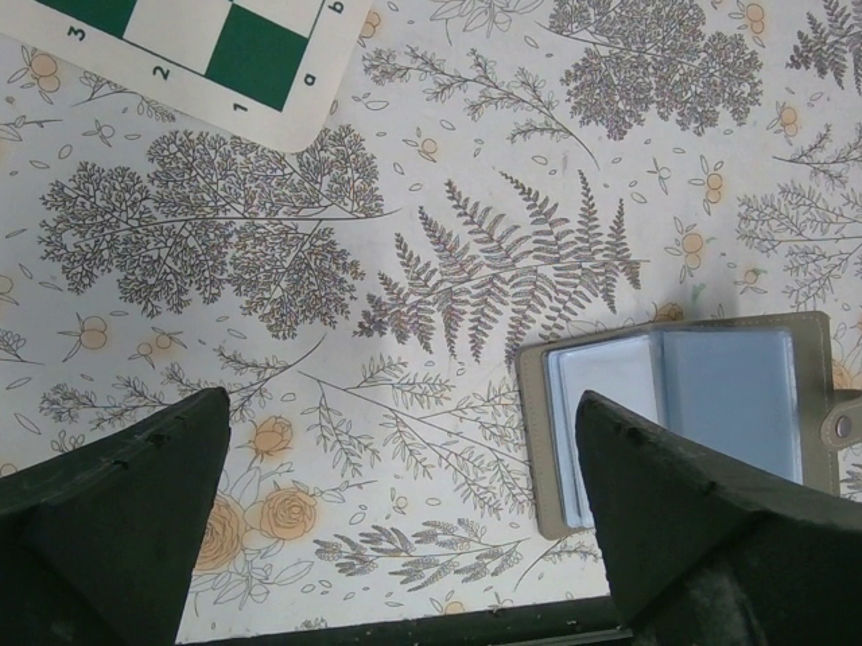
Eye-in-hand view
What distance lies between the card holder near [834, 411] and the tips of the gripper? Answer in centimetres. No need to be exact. I estimate 22 centimetres.
